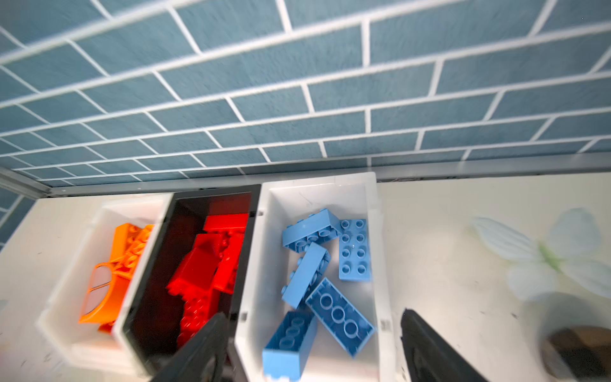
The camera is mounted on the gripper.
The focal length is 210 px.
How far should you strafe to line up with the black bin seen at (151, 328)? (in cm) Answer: 16.5 cm to the left, approximately.
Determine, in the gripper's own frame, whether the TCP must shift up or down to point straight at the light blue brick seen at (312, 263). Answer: It's down in the gripper's frame.
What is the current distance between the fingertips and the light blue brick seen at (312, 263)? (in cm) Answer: Distance is 13.9 cm.
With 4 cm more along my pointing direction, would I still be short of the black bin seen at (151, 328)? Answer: Yes.
